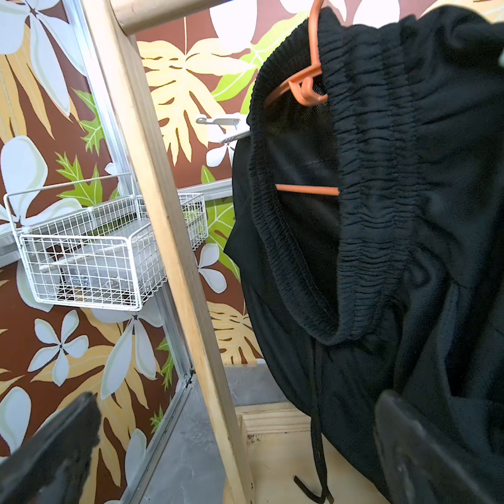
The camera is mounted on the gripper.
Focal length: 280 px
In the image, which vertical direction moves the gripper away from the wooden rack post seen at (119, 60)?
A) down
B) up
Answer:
A
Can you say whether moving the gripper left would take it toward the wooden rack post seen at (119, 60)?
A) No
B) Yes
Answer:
B
